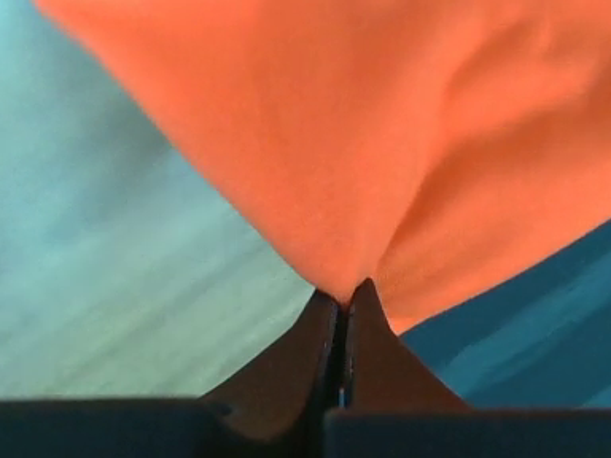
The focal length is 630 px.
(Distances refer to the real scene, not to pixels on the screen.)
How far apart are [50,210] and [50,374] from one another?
0.236 feet

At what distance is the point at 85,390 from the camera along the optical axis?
27.2 cm

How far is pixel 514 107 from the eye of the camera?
0.617 ft

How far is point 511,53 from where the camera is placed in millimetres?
192

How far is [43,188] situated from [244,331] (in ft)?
0.327

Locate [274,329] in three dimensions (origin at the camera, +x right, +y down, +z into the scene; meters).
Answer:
(-0.013, 0.044, 0.280)

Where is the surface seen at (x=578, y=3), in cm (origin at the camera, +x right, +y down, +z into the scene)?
(8.8, -7.3, 19.0)

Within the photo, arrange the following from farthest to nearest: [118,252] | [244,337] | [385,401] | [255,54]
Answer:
[244,337] > [118,252] > [255,54] > [385,401]

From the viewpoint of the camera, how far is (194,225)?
9.89 inches

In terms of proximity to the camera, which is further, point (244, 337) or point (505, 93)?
point (244, 337)

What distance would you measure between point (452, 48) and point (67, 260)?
16.2 centimetres

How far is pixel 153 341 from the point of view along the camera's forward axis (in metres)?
0.269

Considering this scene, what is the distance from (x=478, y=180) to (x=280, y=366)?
108 mm

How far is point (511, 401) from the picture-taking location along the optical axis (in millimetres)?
327

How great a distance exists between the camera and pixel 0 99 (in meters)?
0.218

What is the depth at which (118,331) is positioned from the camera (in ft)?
0.864

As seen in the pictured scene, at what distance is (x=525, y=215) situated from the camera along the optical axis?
0.588 ft

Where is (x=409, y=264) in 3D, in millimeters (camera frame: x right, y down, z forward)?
(28, 10, 167)

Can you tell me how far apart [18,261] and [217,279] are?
0.073 metres

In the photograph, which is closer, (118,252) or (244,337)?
(118,252)

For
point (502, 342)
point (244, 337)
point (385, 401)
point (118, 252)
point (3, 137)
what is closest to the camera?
point (385, 401)

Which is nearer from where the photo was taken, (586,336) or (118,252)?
(118,252)

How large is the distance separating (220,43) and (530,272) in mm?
191
